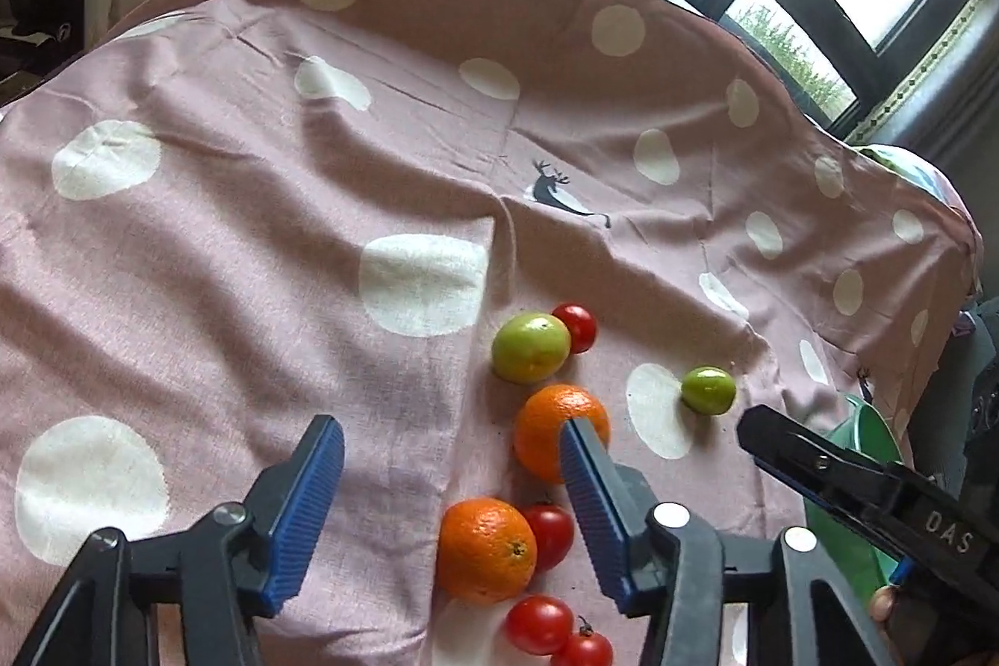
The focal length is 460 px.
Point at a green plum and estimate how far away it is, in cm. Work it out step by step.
Pixel: (529, 349)
Edges: (531, 312), (531, 383)
Span in the image = 383 - 312 = 71 px
Physical span ≈ 3.6 cm
Distance = focal length · physical span / span in the image = 460 · 3.6 / 71 = 23.3 cm
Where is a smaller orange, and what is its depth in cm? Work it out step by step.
Pixel: (546, 413)
Edges: (520, 462), (596, 398)
Span in the image = √((596 - 520)² + (462 - 398)²) = 99 px
Physical span ≈ 4.5 cm
Distance = focal length · physical span / span in the image = 460 · 4.5 / 99 = 20.9 cm
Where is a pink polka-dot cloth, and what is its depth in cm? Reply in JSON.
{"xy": [421, 116], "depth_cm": 33.9}
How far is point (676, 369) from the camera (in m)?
0.31
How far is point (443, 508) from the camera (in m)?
0.16
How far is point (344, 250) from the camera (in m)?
0.21
